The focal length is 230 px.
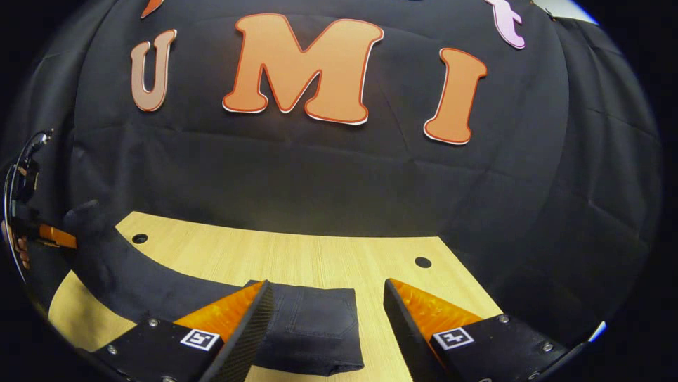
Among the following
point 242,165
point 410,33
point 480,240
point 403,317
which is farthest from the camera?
point 480,240

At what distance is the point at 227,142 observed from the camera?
50.4 cm

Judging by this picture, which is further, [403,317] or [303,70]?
[303,70]

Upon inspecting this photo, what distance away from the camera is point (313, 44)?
39.3cm

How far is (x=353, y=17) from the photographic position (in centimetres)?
36.1

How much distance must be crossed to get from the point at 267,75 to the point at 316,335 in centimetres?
60.0

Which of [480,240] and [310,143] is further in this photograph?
[480,240]

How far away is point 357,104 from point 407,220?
0.427 meters

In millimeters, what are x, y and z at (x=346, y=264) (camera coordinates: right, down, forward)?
(22, 218, 557)

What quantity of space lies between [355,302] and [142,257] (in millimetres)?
526

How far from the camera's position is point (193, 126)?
0.473 m

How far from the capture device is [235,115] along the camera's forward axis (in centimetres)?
47.0

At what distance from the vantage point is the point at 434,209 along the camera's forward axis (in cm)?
67.4

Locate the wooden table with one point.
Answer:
[296,257]

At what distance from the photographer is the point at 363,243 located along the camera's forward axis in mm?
668

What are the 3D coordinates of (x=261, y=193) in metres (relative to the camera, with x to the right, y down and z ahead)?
(-0.210, 0.009, 0.588)

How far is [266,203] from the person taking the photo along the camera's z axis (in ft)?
1.987

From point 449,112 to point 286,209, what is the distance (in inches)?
21.01

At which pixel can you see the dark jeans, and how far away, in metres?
(156, 285), 0.313 metres
